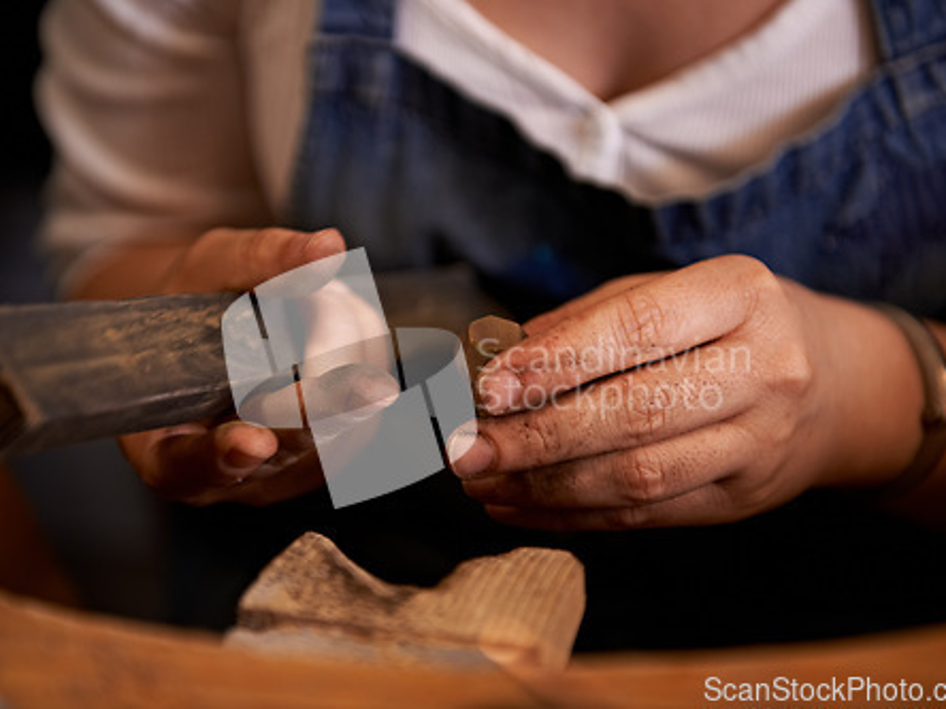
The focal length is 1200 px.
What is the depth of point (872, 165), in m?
0.49
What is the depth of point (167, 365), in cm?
36.7
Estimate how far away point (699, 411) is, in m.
0.41
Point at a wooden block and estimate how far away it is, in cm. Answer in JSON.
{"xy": [416, 618], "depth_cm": 34.0}
